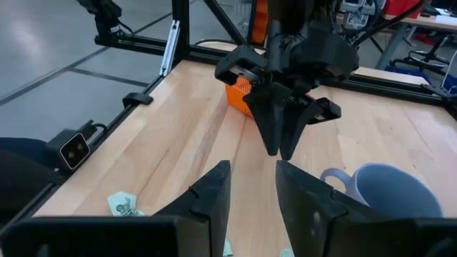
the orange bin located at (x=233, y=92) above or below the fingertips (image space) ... above
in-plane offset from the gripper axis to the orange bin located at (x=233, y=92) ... 0.1in left, then 1.6in down
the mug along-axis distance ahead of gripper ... 5.7in
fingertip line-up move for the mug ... 6.9in right, then 4.2in down
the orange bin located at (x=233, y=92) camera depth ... 19.0in
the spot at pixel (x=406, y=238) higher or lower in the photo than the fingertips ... lower
